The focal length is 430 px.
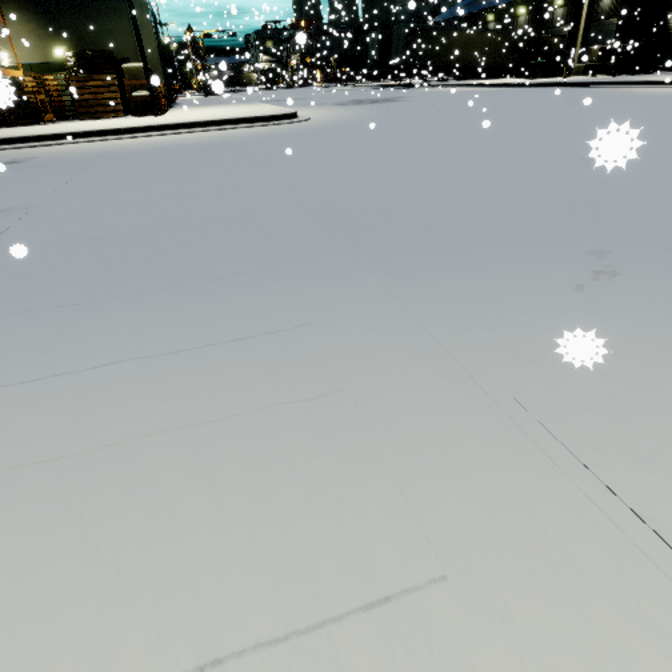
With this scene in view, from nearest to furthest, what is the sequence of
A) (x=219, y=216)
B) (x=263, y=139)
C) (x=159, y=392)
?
(x=159, y=392)
(x=219, y=216)
(x=263, y=139)

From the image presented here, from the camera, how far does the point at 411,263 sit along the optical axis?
2901mm

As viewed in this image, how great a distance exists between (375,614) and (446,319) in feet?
4.84

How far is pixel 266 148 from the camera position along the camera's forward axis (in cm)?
833

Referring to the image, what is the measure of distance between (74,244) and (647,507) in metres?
4.23

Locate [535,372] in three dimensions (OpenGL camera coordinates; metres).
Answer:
(0.84, -0.15, -1.80)

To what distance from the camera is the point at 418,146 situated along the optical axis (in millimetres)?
7405

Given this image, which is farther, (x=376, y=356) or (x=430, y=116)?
(x=430, y=116)

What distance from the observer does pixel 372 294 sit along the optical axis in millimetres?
2520

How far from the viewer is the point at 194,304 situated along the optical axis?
255 centimetres

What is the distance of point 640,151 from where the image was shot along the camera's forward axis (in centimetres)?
581

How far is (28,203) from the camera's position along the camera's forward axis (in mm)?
5260

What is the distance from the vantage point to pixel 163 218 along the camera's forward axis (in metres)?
4.29

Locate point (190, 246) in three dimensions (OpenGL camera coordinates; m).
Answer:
(-1.20, 0.75, -3.47)

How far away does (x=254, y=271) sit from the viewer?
2.91 meters

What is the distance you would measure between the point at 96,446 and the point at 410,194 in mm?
3890

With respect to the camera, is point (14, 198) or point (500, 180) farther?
point (14, 198)

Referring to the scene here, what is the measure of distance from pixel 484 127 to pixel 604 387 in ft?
28.9

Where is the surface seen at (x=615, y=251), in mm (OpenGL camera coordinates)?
(1882, 579, -2838)

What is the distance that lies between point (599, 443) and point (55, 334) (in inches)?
104

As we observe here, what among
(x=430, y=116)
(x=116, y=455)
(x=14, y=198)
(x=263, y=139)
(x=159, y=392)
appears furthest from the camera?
(x=430, y=116)

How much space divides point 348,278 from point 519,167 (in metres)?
3.89
